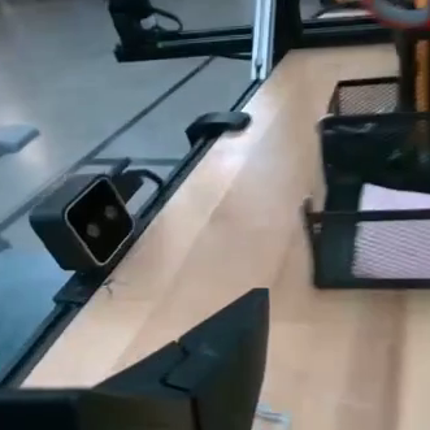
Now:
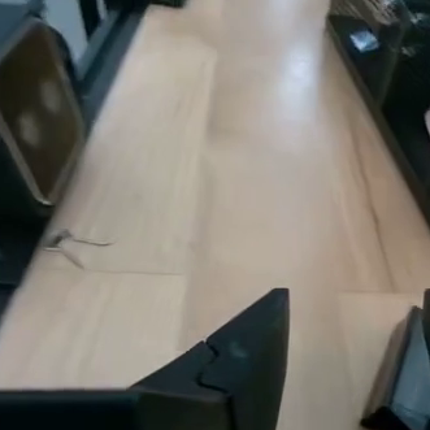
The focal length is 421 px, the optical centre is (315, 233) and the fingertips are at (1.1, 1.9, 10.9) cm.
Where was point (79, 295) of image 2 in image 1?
[106, 311]
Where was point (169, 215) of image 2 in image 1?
[164, 269]
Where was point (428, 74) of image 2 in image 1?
[368, 163]
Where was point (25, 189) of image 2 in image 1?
[90, 258]
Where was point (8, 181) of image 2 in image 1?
[82, 254]
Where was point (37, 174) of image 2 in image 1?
[95, 252]
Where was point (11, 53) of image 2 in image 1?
[81, 199]
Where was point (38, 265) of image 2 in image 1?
[96, 294]
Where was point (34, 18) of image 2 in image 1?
[101, 178]
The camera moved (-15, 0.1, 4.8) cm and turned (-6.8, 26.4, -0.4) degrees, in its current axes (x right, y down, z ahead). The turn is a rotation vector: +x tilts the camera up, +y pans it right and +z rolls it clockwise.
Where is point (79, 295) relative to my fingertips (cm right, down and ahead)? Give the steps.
In image 1: (106, 311)
Lens distortion: small
Without the rotation = (106, 311) rotated by (6.8, -26.4, 0.4) degrees = (-231, 281)
Shift in x = -231 - 79 = -310 px
Pixels from centre = -231 - 315 = -546 px
Depth = (focal length × move right - pixels from centre × move ahead) / shift = (421 × (-15) - (-546) × 4.8) / (-310) = (-6315 - (-2620.8)) / (-310) = -3694.2 / (-310) = 11.9 cm
Right of the camera = (x - centre x) × depth / focal length = (79 - 315) × 11.9 / 421 = -6.7 cm
Down from the camera = (y - centre y) × depth / focal length = (295 - 233) × 11.9 / 421 = 1.8 cm
From the fingertips = (right, down, depth) - fingertips = (-6.7, 1.8, 11.9) - (1.1, 1.9, 10.9) = (-7.8, -0.1, 1.0) cm
Between the fingers? no
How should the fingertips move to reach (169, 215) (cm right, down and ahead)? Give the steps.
In image 1: (164, 269)
Lens distortion: small
Without the rotation = (164, 269) rotated by (6.8, -26.4, 0.4) degrees = (-122, 220)
Shift in x = -122 - 169 = -291 px
Pixels from centre = -122 - 315 = -437 px
Depth = (focal length × move right - pixels from centre × move ahead) / shift = (421 × (-15) - (-437) × 4.8) / (-291) = (-6315 - (-2097.6)) / (-291) = -4217.4 / (-291) = 14.5 cm
Right of the camera = (x - centre x) × depth / focal length = (169 - 315) × 14.5 / 421 = -5.0 cm
Down from the camera = (y - centre y) × depth / focal length = (215 - 233) × 14.5 / 421 = -0.6 cm
From the fingertips = (right, down, depth) - fingertips = (-5.0, -0.6, 14.5) - (1.1, 1.9, 10.9) = (-6.1, -2.5, 3.6) cm
Between the fingers? no
